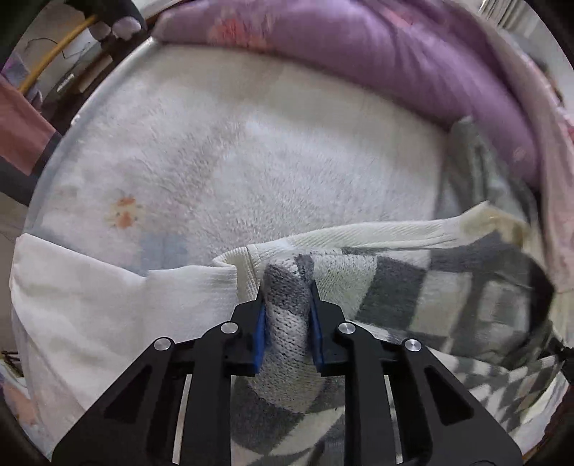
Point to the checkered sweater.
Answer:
[395,287]

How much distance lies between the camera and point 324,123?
20.8 cm

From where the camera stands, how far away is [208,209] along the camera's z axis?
175 millimetres

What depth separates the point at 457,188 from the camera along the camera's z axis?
196 mm

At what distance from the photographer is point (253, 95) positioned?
211 millimetres

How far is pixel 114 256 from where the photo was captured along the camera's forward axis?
0.507 ft

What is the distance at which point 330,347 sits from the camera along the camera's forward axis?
70 millimetres

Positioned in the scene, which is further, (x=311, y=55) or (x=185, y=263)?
(x=311, y=55)

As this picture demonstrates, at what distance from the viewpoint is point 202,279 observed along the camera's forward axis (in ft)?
0.452

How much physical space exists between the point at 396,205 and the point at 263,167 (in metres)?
0.129

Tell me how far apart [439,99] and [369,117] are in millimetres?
105

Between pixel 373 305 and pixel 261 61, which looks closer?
pixel 373 305

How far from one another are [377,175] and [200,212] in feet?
0.550

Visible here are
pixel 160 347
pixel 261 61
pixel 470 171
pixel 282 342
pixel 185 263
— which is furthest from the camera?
pixel 261 61

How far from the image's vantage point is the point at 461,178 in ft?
0.641

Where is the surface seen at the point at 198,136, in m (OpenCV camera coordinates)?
(-0.091, -0.095, 0.192)

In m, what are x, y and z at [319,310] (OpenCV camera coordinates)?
(0.013, 0.035, 0.090)

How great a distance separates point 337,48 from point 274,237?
23.8cm

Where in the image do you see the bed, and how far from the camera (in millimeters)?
(233, 151), 191 millimeters
